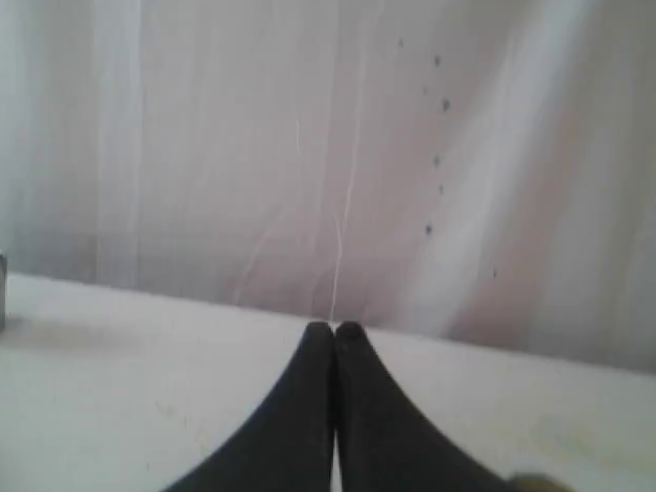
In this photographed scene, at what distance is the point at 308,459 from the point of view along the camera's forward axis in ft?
0.22

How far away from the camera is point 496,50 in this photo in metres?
0.73

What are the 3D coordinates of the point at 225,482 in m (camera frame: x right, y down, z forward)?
(-0.012, 0.028, 0.062)

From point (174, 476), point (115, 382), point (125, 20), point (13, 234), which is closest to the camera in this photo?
point (174, 476)

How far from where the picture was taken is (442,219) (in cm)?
80.6

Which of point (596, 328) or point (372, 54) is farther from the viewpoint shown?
point (596, 328)

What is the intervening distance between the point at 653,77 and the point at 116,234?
0.82 meters

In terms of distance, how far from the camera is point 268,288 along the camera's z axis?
83.0 cm

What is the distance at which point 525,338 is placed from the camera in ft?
2.80

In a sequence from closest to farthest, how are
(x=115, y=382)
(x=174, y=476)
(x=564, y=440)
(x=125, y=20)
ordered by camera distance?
(x=174, y=476) → (x=115, y=382) → (x=564, y=440) → (x=125, y=20)

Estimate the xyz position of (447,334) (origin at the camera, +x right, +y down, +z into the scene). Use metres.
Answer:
(0.196, 0.145, 0.853)

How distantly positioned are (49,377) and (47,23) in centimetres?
50.2

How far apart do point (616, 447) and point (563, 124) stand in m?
0.43

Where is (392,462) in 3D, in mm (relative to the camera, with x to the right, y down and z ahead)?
(8, 27, 67)

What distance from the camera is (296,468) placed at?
6.5cm

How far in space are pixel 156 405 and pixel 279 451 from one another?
474 mm

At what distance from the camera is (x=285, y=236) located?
807 mm

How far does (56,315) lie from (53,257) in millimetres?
220

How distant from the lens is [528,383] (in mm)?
701

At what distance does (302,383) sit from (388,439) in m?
0.02

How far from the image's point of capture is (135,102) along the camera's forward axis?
745 mm

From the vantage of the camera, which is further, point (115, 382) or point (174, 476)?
point (115, 382)
